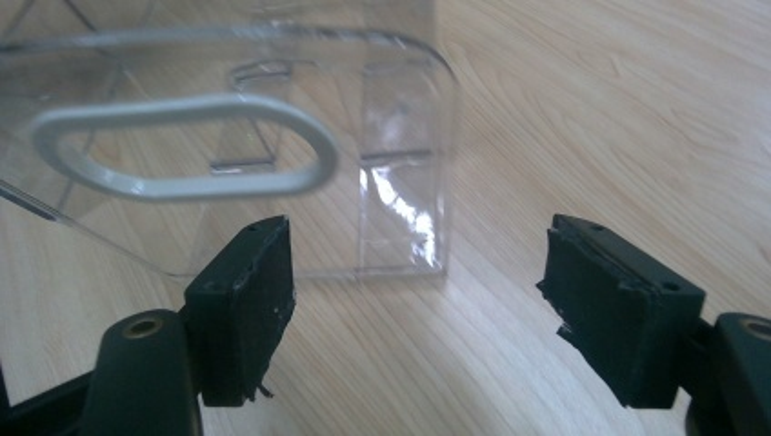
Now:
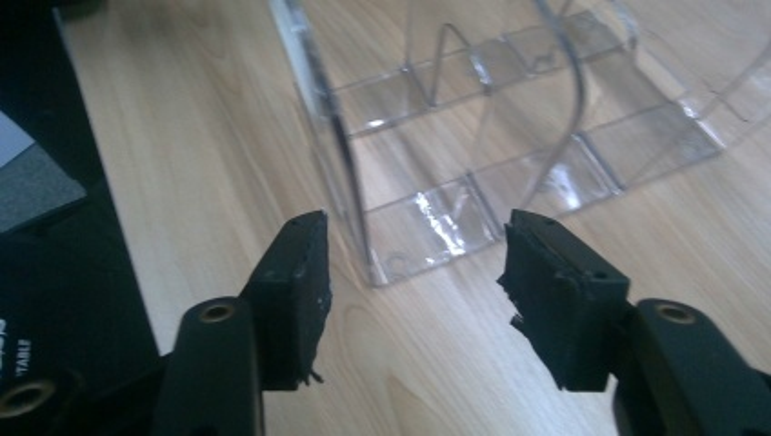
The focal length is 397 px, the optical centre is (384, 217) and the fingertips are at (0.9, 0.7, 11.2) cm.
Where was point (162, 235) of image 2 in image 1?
[32, 320]
